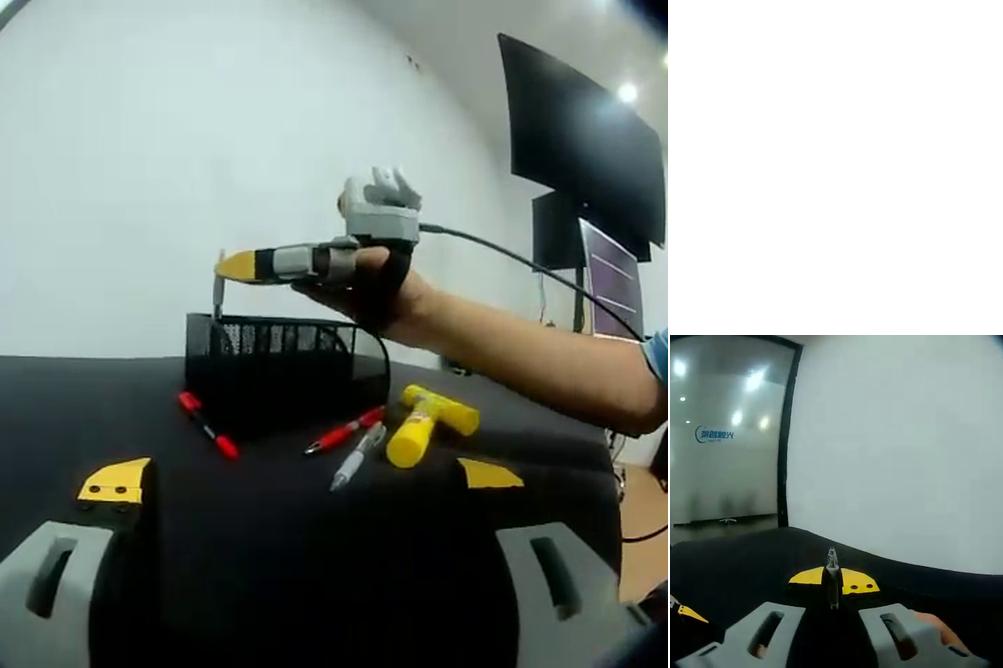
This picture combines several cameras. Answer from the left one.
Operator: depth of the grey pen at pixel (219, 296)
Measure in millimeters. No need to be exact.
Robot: 263
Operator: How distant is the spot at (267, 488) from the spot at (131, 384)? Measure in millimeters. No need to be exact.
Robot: 276
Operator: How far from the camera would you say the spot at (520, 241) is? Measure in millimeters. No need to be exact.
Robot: 1893
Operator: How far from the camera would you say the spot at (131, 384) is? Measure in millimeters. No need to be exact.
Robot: 318
